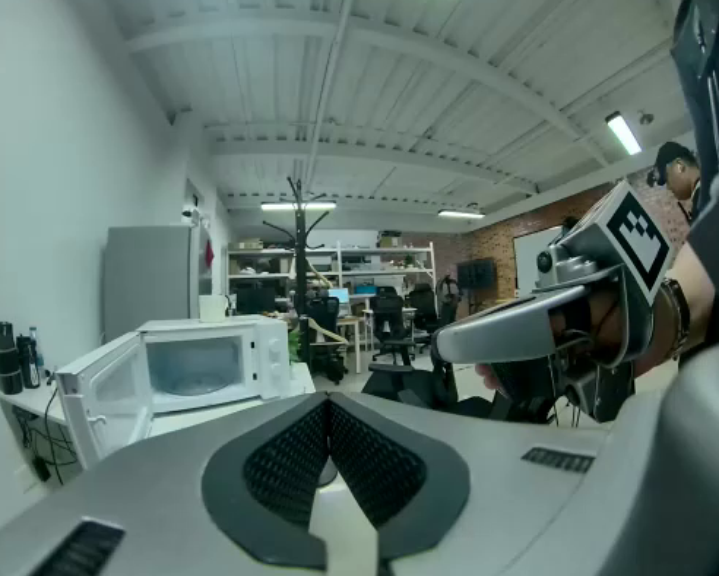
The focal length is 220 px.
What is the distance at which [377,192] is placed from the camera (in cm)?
395.9

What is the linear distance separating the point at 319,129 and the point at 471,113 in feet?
5.64

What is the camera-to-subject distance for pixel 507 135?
91.50 inches

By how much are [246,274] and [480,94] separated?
408.5 cm

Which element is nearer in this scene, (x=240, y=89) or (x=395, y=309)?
(x=240, y=89)

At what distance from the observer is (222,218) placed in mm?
3271

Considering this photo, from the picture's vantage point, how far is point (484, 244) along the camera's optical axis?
5162mm

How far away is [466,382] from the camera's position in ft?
8.07

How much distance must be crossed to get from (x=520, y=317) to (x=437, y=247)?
5.43 m

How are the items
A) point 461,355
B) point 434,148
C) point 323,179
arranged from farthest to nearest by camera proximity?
1. point 323,179
2. point 434,148
3. point 461,355

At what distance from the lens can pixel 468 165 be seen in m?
3.10

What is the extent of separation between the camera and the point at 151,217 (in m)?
1.20

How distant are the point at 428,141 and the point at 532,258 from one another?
2.24 m

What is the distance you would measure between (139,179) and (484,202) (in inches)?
227.92

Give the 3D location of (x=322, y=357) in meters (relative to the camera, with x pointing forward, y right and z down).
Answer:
(2.723, -0.463, 0.893)

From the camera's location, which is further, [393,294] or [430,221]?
[430,221]

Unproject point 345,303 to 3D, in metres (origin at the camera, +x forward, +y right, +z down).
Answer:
(3.109, -0.194, 0.218)

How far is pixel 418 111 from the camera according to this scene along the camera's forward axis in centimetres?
198.7

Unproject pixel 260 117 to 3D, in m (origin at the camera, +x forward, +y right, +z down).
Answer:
(1.782, -0.980, -1.782)

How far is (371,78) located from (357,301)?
3.25m

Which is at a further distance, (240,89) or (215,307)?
(240,89)

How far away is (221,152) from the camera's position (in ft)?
6.41

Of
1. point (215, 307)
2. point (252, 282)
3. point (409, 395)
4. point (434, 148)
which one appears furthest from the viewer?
point (252, 282)
